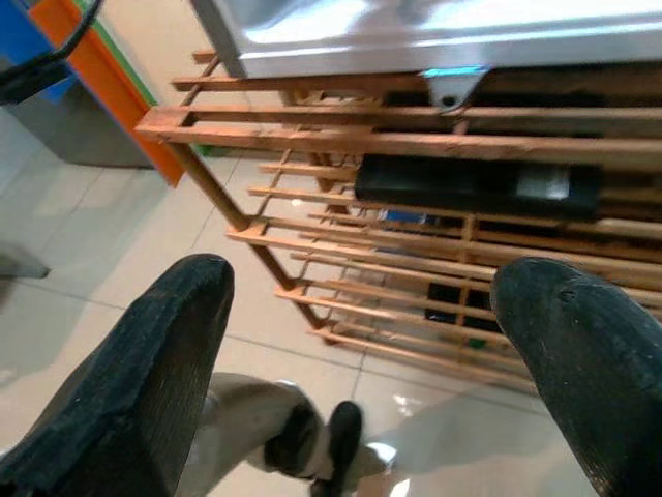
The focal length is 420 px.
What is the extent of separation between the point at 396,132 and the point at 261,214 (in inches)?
11.80

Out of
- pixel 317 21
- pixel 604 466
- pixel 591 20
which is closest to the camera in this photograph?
pixel 604 466

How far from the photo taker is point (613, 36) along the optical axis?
9.77 inches

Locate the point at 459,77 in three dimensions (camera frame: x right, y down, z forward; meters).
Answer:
(0.093, -0.117, 0.293)

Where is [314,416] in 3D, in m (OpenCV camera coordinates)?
(-0.017, 0.218, 0.521)

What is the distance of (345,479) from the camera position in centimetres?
75.5

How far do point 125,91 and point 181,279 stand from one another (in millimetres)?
1174

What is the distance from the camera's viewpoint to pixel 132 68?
3.437ft

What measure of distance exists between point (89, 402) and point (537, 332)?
3.15 inches

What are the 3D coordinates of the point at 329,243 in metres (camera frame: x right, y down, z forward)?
(0.001, 0.001, 0.512)

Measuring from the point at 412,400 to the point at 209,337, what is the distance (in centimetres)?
78.5

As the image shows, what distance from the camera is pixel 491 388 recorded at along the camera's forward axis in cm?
76.6

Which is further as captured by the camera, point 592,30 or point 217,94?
point 217,94

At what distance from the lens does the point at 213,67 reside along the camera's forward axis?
16.96 inches

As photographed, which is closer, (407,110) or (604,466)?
(604,466)

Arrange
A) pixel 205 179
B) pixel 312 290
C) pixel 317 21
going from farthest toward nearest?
pixel 312 290 > pixel 205 179 > pixel 317 21

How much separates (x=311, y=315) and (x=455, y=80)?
0.540 meters

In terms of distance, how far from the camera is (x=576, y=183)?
1.261 feet

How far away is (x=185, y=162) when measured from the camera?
0.444 metres

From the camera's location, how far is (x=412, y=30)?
291mm

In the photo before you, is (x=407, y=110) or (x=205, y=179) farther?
(x=205, y=179)

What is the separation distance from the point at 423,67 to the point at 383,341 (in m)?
0.633

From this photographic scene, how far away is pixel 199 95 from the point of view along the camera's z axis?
0.423m
